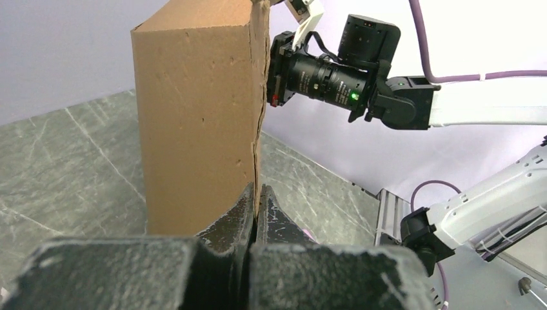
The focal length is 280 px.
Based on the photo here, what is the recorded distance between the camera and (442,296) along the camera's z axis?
55.8cm

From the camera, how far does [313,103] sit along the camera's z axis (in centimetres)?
76.4

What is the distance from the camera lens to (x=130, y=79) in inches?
27.99

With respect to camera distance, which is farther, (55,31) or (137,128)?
(137,128)

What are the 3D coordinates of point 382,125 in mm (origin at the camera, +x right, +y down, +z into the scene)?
(285, -81, 720)

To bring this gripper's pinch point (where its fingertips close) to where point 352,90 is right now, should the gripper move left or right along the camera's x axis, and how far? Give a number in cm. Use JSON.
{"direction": "right", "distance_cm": 11.3}

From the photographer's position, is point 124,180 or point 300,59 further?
point 124,180

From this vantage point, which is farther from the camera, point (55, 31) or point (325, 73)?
point (55, 31)

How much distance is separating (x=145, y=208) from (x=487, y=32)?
73.4cm

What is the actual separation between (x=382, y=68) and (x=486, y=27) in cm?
37.6

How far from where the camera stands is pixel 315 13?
361mm

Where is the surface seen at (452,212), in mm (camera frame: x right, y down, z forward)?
(287, 89, 441)

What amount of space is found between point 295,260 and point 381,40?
0.37 meters

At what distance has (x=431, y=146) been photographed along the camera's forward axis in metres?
0.70

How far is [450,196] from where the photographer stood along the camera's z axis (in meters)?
0.73

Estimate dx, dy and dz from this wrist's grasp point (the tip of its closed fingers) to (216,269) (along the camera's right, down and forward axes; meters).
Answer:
(-0.003, 0.000, -0.106)

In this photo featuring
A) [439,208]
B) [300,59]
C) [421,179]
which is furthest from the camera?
[421,179]

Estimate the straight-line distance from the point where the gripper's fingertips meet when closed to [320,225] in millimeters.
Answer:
473

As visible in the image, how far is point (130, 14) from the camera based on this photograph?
2.016 ft

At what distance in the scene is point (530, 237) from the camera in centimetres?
75.6

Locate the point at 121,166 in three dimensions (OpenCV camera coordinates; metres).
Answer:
(-0.282, 0.018, 0.517)

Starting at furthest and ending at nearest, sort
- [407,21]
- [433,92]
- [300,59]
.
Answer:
[407,21] → [300,59] → [433,92]

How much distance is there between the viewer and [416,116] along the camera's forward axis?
363mm

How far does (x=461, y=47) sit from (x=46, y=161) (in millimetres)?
826

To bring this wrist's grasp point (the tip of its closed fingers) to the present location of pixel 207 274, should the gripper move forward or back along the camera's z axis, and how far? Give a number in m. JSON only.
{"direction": "back", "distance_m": 0.108}

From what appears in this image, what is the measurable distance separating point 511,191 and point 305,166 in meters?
0.44

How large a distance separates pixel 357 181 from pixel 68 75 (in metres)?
0.75
